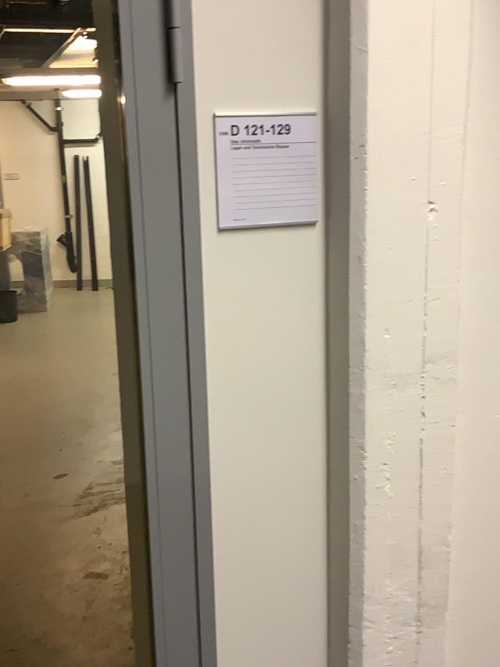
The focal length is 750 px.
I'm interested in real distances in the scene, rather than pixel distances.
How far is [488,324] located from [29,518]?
10.4 feet

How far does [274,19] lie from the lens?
4.54ft

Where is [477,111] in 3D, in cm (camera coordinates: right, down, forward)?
(46, -45, 148)

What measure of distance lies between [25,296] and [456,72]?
2.51m

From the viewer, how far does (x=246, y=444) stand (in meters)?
1.56

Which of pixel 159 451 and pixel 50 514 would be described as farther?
pixel 50 514

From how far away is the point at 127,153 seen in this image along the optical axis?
1514 mm

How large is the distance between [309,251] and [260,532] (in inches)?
24.1

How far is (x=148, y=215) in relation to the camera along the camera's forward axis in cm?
139

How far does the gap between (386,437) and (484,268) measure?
41 cm

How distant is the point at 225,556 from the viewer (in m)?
1.61

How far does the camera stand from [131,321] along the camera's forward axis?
6.29 feet

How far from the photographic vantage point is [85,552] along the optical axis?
373cm

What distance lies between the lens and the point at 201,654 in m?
1.63

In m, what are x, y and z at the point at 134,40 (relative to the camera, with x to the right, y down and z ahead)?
(-0.21, -0.53, 1.33)

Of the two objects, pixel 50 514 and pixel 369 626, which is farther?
pixel 50 514

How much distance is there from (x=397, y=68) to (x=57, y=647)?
8.69 feet

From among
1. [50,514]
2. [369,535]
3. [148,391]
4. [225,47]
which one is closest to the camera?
[225,47]

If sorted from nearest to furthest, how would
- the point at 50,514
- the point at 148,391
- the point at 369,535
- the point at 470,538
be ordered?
the point at 148,391, the point at 369,535, the point at 470,538, the point at 50,514

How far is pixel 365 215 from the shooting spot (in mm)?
1412

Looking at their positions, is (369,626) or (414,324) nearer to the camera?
(414,324)

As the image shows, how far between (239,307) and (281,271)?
0.11 m

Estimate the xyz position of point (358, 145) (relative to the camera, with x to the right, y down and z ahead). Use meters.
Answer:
(0.20, -0.35, 1.38)
